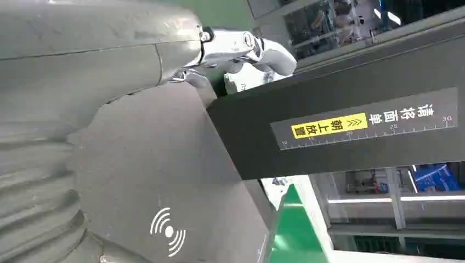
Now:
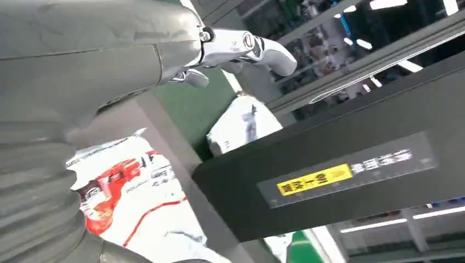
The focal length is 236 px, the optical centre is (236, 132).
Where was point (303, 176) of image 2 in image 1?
[318, 121]
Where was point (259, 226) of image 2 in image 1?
[266, 165]
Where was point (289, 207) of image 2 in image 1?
[299, 151]
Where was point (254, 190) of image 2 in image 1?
[266, 130]
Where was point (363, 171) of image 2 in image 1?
[380, 123]
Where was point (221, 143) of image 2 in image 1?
[237, 84]
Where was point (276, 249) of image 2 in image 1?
[272, 197]
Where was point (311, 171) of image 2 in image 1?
[327, 116]
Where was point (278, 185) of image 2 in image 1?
[292, 127]
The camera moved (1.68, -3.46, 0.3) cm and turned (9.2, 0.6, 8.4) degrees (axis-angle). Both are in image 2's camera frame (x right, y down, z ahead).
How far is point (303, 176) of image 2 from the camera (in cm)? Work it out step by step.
In image 1: (318, 121)
Lens distortion: small
Corrected for the turn = (318, 121) rotated by (-9.2, -0.6, -8.4) degrees = (316, 147)
Disparity in y = 147 - 176 = -29 px
Pixels from centre = 147 - 132 = 15 px
Depth = (focal length * move down - pixels from centre * move ahead) / disparity = (236 * (-3.46) - 15 * 0.3) / (-29) = (-816.56 - 4.5) / (-29) = -821.06 / (-29) = 28.3 cm
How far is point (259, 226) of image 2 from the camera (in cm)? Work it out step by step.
In image 1: (266, 165)
Lens distortion: small
Corrected for the turn = (266, 165) rotated by (-9.2, -0.6, -8.4) degrees = (272, 200)
Disparity in y = 200 - 226 = -26 px
Pixels from centre = 200 - 132 = 68 px
Depth = (focal length * move down - pixels from centre * move ahead) / disparity = (236 * (-3.46) - 68 * 0.3) / (-26) = (-816.56 - 20.4) / (-26) = -836.96 / (-26) = 32.2 cm
